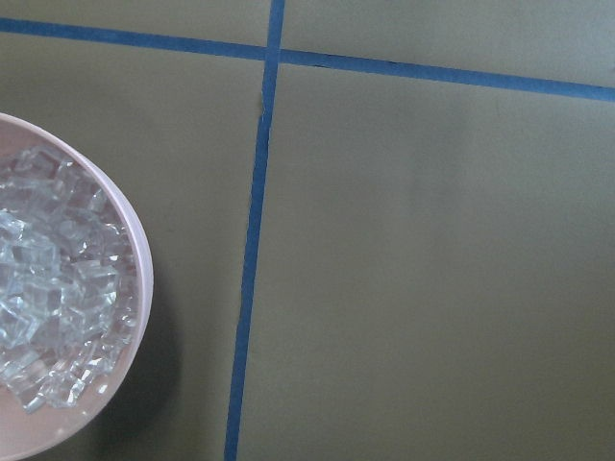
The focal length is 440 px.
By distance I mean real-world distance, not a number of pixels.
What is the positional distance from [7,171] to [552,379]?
1.393 ft

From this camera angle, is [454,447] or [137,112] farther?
[454,447]

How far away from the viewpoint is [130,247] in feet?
0.916

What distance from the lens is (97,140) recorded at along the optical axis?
33.4 centimetres

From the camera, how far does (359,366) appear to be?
349 mm

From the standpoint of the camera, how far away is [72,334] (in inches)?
11.40

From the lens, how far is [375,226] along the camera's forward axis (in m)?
0.341

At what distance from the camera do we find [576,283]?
0.347 m

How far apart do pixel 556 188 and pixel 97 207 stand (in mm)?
330

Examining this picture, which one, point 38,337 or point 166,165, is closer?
point 38,337

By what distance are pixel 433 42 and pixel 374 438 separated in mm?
310

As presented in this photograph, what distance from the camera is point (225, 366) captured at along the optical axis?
1.139ft

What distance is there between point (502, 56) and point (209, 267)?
0.273m

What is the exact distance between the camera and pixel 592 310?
34.9cm

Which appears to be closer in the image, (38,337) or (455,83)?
(38,337)

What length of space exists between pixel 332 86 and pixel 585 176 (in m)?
0.206

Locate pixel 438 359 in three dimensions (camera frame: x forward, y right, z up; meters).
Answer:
(0.349, 0.102, -0.103)

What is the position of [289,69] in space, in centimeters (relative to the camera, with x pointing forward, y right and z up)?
(33.2, -1.4, 11.9)

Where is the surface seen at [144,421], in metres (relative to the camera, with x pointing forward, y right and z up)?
(0.349, -0.129, -0.151)

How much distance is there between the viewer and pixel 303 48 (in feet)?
1.087
